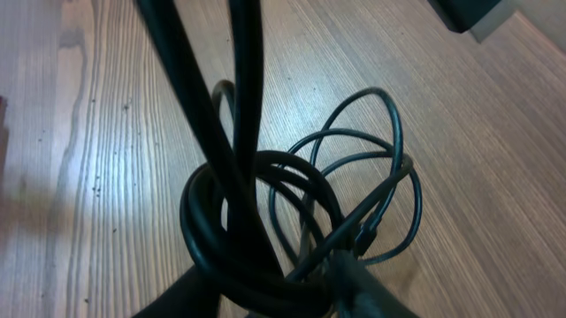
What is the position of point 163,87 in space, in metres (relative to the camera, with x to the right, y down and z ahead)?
(-0.161, -0.097, 0.395)

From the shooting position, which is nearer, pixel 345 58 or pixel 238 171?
pixel 238 171

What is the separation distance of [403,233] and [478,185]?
0.095 m

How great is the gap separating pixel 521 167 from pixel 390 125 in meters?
0.137

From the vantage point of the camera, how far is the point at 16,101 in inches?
16.38

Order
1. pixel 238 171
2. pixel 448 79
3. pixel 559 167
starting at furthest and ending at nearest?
pixel 448 79, pixel 559 167, pixel 238 171

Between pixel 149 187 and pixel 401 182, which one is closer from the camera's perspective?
pixel 401 182

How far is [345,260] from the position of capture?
0.084 meters

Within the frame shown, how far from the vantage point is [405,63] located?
1.216ft

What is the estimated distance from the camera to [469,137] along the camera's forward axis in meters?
0.317

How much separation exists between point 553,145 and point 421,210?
165 millimetres

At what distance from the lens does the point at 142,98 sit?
15.38 inches

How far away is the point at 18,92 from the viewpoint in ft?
1.387

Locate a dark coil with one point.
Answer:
[221,229]

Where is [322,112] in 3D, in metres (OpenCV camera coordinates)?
(0.052, -0.056, 0.350)

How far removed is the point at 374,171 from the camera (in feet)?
1.020

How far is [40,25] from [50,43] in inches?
2.44

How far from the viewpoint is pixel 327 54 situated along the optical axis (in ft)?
1.280
